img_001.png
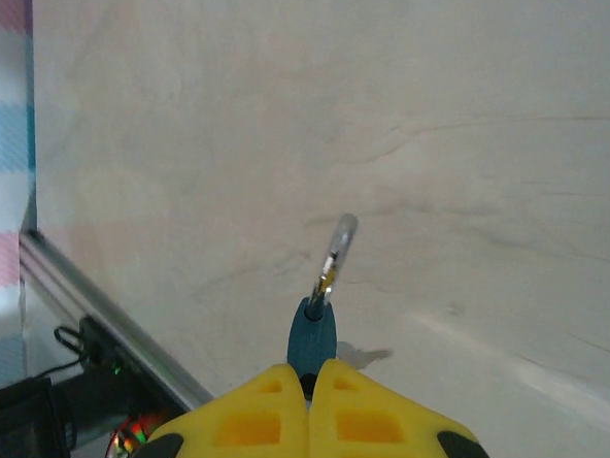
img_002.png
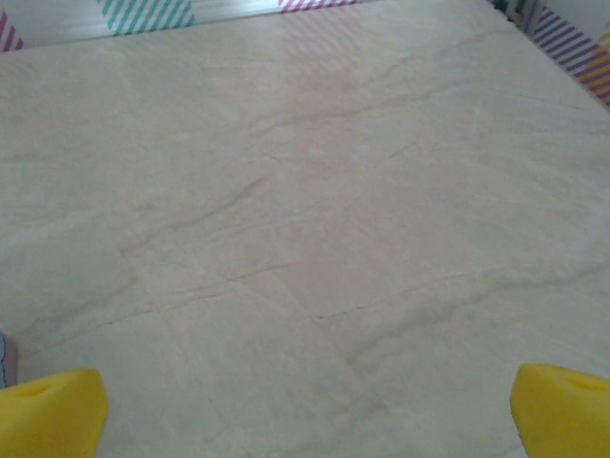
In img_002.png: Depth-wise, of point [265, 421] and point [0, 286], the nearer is point [265, 421].
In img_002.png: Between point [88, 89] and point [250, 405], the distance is 30.5 cm.
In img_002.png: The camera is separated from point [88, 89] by 34.2 cm.
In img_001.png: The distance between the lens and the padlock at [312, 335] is 9.8 cm.
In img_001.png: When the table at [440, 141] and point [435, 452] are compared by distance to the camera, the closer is point [435, 452].
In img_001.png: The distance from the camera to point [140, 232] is 35.7 cm.
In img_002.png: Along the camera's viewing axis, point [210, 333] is 18.9 cm out.
